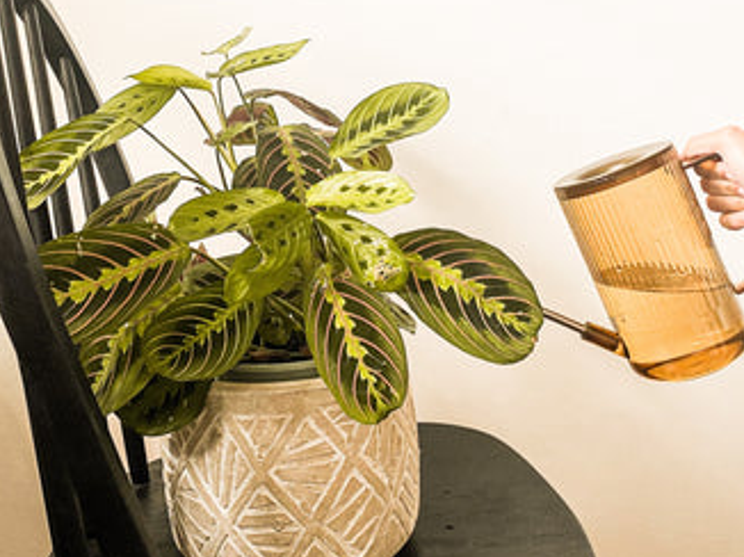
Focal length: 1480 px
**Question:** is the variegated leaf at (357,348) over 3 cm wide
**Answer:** yep

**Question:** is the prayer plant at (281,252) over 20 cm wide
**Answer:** yep

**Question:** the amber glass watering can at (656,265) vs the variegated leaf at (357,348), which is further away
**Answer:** the amber glass watering can

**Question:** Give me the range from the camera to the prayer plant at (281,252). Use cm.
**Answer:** 106.3 cm

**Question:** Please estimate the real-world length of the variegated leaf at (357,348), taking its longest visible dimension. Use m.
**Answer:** 0.117 m

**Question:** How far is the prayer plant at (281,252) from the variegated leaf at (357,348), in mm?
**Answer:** 90 mm

